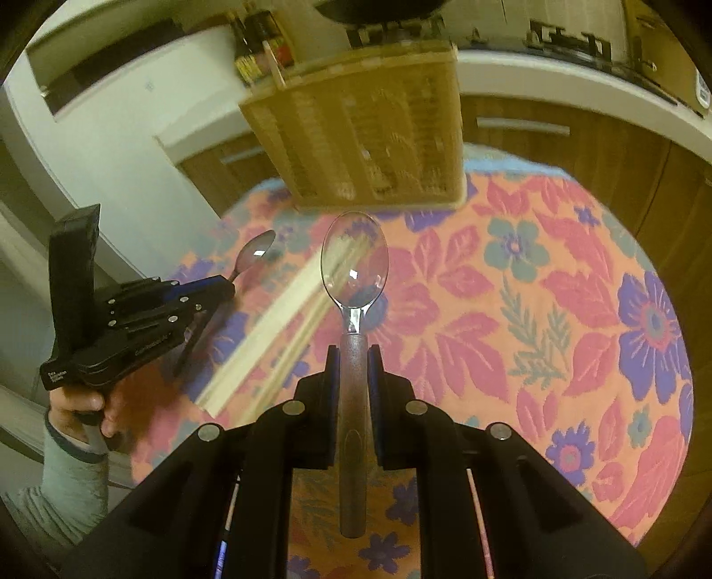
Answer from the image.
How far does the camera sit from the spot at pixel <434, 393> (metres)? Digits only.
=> 0.16
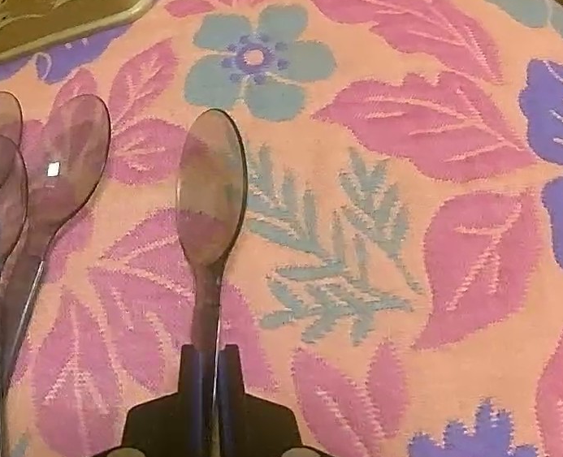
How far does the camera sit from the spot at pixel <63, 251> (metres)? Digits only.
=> 0.16
